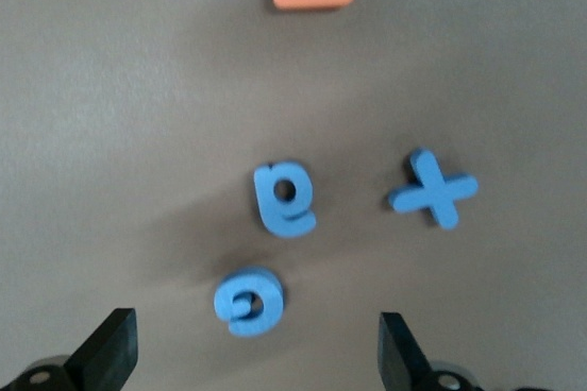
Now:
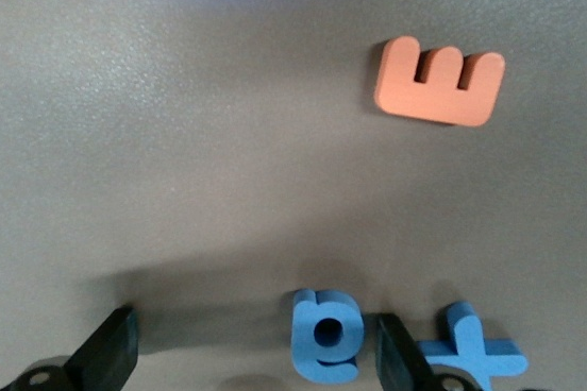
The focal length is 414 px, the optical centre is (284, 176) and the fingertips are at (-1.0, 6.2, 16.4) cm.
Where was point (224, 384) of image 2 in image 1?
[217, 262]
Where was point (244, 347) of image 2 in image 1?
[225, 226]
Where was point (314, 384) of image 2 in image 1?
[285, 239]
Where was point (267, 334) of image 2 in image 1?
[241, 210]
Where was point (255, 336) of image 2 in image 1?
[232, 214]
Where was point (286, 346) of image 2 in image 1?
[257, 215]
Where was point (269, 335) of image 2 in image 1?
[242, 210]
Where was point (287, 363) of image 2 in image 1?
[261, 229]
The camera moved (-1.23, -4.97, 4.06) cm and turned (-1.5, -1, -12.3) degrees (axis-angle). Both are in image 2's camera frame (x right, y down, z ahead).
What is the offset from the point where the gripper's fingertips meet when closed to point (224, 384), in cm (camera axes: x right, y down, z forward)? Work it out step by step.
Match in image 1: (217, 262)
Lens distortion: small
Corrected for the turn = (217, 262) rotated by (1.5, 1, 12.3) degrees = (209, 235)
Shift in y = 235 - 384 = -149 px
Pixels from centre = 235 - 176 = 59 px
Depth = (focal length * move down - pixels from centre * move ahead) / shift = (414 * (-4.97) - 59 * 4.06) / (-149) = (-2057.58 - 239.54) / (-149) = -2297.12 / (-149) = 15.4 cm
Right of the camera = (x - centre x) * depth / focal length = (224 - 284) * 15.4 / 414 = -2.2 cm
Down from the camera = (y - centre y) * depth / focal length = (384 - 176) * 15.4 / 414 = 7.7 cm
From the fingertips = (right, down, depth) - fingertips = (-2.2, 7.7, 15.4) - (-1.0, 6.2, 16.4) = (-1.2, 1.5, -1.0) cm
If I closed now, would that point be between the fingertips? maybe
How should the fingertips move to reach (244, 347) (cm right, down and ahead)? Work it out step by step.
Match in image 1: (225, 226)
Lens distortion: small
Corrected for the turn = (225, 226) rotated by (1.5, 1, 12.3) degrees = (224, 202)
Shift in y = 202 - 347 = -145 px
Pixels from centre = 202 - 176 = 26 px
Depth = (focal length * move down - pixels from centre * move ahead) / shift = (414 * (-4.97) - 26 * 4.06) / (-145) = (-2057.58 - 105.56) / (-145) = -2163.14 / (-145) = 14.9 cm
Right of the camera = (x - centre x) * depth / focal length = (244 - 284) * 14.9 / 414 = -1.4 cm
Down from the camera = (y - centre y) * depth / focal length = (347 - 176) * 14.9 / 414 = 6.2 cm
From the fingertips = (right, down, depth) - fingertips = (-1.4, 6.2, 14.9) - (-1.0, 6.2, 16.4) = (-0.4, 0.0, -1.5) cm
If I closed now, would that point be between the fingertips? yes
